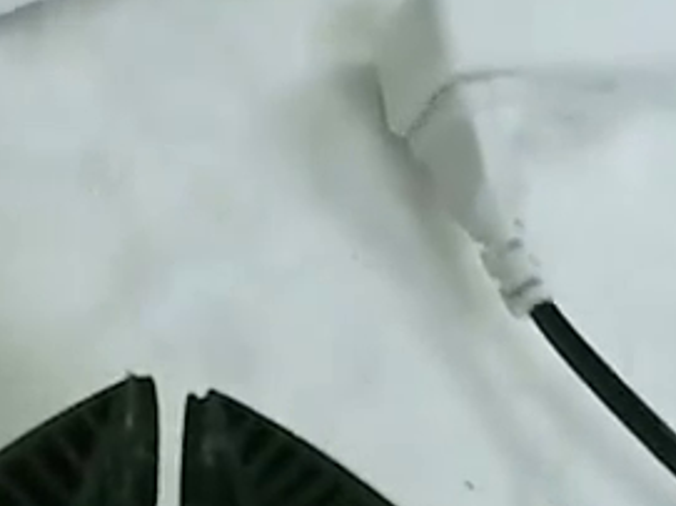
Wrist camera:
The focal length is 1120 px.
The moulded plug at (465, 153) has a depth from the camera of 8 inches.
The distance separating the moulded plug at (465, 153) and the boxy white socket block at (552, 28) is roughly 1 inch.
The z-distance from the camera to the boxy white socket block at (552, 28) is 8 inches.
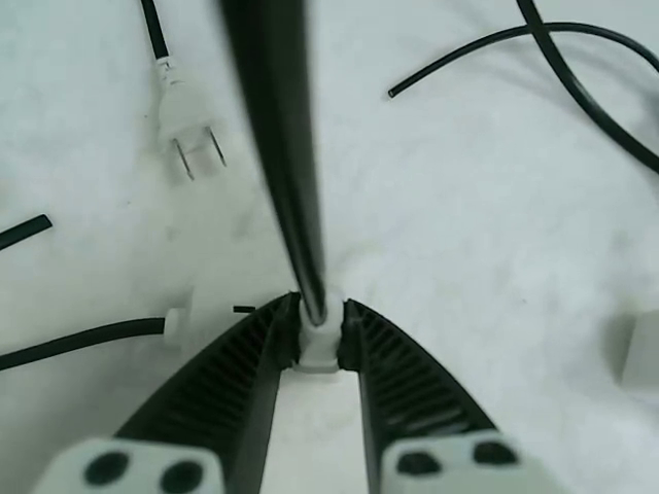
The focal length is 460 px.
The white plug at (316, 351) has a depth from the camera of 5 inches.
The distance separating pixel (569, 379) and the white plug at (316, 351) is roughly 4 inches.
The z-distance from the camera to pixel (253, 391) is 4 inches.
